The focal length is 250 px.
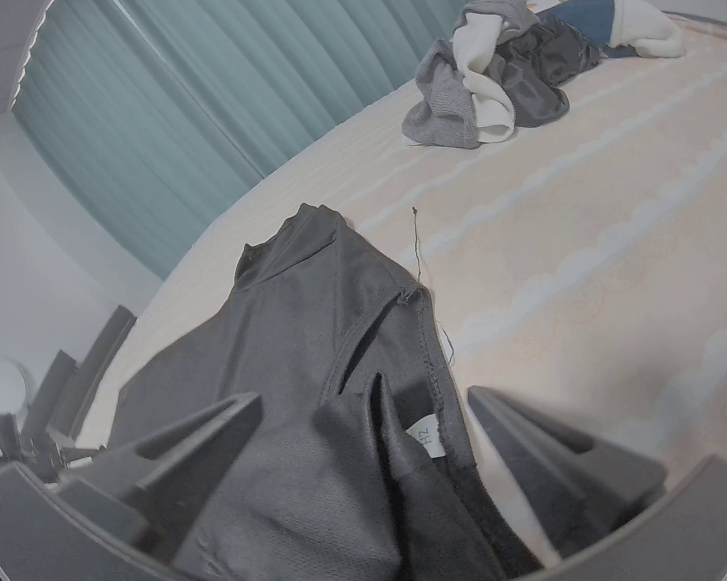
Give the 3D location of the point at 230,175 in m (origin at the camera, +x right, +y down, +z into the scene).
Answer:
(-0.904, -0.768, 1.468)

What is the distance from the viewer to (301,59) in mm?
1015

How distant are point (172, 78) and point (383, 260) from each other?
1.90 m

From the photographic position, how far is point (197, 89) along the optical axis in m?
1.05

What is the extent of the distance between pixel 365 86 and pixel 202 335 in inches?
58.29

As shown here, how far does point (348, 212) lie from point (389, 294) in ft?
0.55

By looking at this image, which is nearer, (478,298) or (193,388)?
(478,298)

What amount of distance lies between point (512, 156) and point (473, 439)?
0.22 meters

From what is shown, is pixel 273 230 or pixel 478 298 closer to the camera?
pixel 478 298

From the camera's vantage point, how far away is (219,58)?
37.13 inches

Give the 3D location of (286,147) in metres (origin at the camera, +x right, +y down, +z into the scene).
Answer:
(-0.479, -0.877, 1.361)

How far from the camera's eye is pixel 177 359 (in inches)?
11.93

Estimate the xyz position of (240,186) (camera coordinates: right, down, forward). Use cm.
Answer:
(-84.9, -70.4, 152.6)

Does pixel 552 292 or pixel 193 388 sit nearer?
pixel 552 292

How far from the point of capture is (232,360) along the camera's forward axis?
0.706 feet

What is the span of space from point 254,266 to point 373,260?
211 millimetres

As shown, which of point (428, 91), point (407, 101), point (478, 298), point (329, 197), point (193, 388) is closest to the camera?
point (478, 298)

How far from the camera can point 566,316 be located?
96 mm

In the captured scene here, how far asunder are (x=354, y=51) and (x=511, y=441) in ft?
5.34

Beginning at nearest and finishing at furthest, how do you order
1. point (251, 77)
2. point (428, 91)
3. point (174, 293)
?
point (428, 91), point (174, 293), point (251, 77)

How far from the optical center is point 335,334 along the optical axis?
0.16 meters

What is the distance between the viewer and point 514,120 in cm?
20.0

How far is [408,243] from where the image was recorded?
0.631 ft
